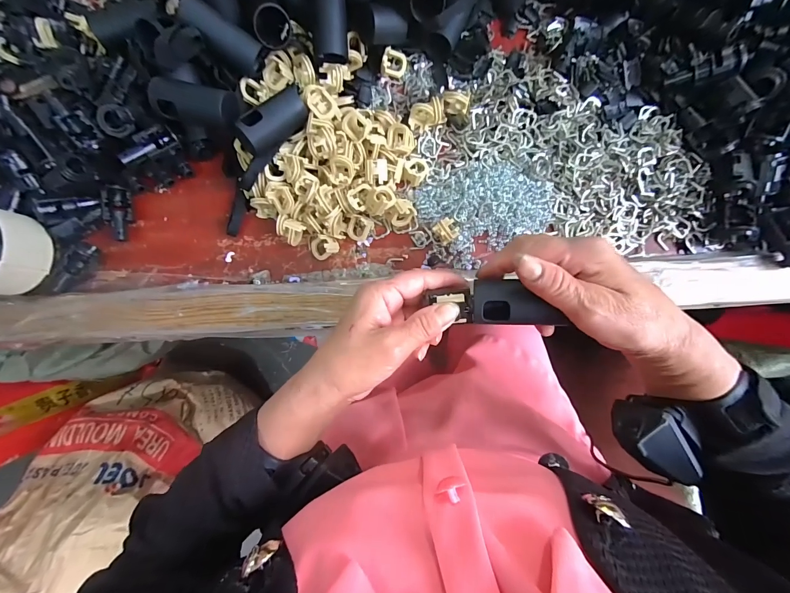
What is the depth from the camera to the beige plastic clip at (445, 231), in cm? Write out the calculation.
Opposite edges: (434, 237), (455, 221)
Physical span across the line of sight ≈ 2.5 cm
Apparent span = √((455 − 434)² + (237 − 221)²) = 26 px
Focal length ≈ 330 px
Distance = focal length × physical span ÷ apparent span = 330 × 2.5 ÷ 26 = 31.7 cm
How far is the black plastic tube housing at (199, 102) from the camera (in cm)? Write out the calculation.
Opposite edges: (147, 94), (240, 114)
Physical span across the line of sight ≈ 7.8 cm
Apparent span = √((240 − 147)² + (114 − 94)²) = 95 px
Distance = focal length × physical span ÷ apparent span = 330 × 7.8 ÷ 95 = 27.1 cm
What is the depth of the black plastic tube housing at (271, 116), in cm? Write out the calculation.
Opposite edges: (241, 143), (304, 103)
Physical span across the line of sight ≈ 6.5 cm
Apparent span = √((304 − 241)² + (143 − 103)²) = 75 px
Distance = focal length × physical span ÷ apparent span = 330 × 6.5 ÷ 75 = 28.6 cm
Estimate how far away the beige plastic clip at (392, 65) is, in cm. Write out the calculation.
Opposite edges: (390, 46), (390, 78)
Physical span across the line of sight ≈ 3.2 cm
Apparent span = 78 − 46 = 32 px
Distance = focal length × physical span ÷ apparent span = 330 × 3.2 ÷ 32 = 33.0 cm
